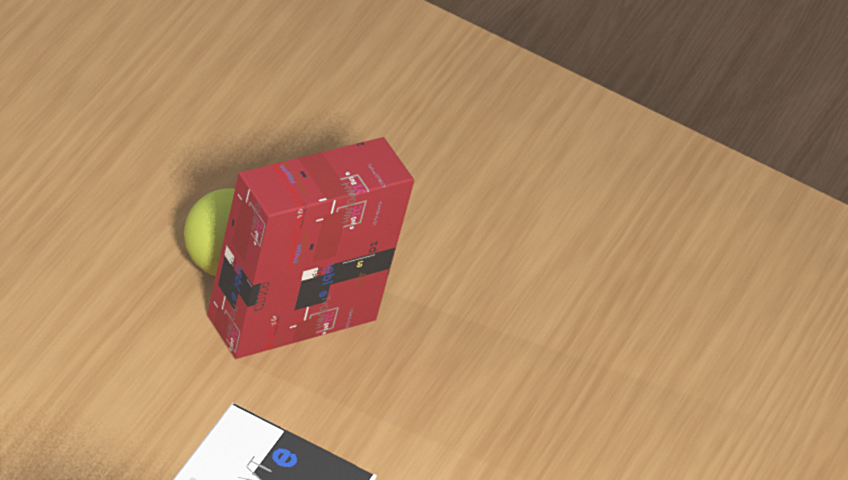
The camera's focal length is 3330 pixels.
Input: Guess how far the box near (309, 246) is from the lens. Answer in a sentence.
Output: The depth of the box near (309, 246) is 1.42 m.
Input: How far away from the viewer does pixel (341, 442) sit? Answer in a sentence.
Output: Looking through the camera, pixel (341, 442) is about 1.43 m away.
Input: Tell me the distance from the viewpoint to pixel (203, 421). Answer in a sentence.
Output: Looking through the camera, pixel (203, 421) is about 1.42 m away.
Input: What distance separates pixel (77, 224) from the camera? Answer in a sentence.
Output: The z-distance from the camera to pixel (77, 224) is 1.49 m.
Input: Based on this photo, what's the distance between pixel (203, 421) and the box near (309, 246)? Answer in a sentence.
Output: Measured point to point, pixel (203, 421) and the box near (309, 246) are 0.09 m apart.
